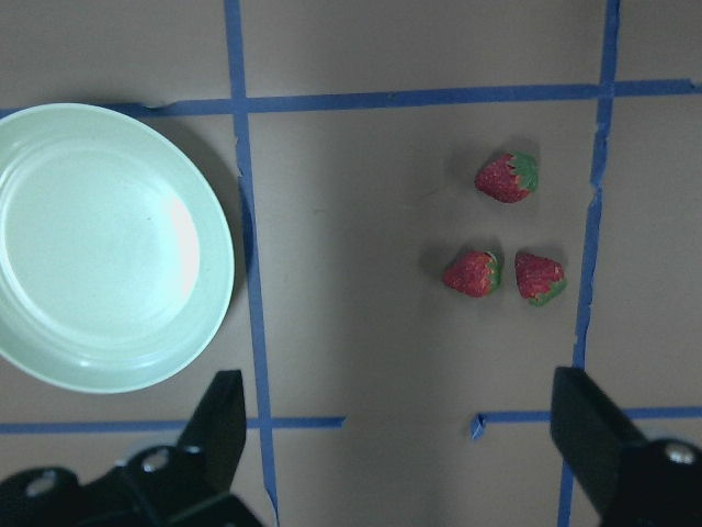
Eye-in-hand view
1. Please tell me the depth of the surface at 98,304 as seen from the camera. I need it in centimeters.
The surface at 98,304 sits about 36.7cm away.
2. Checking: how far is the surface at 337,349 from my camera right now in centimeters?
That's 38.2cm.
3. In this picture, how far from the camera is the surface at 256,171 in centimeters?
Around 34.5cm.
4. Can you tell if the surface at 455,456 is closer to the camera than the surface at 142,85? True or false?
false
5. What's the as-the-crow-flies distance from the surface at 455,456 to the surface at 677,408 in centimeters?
It comes to 17.4cm.
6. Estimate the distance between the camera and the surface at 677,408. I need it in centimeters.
Maybe 39.4cm.
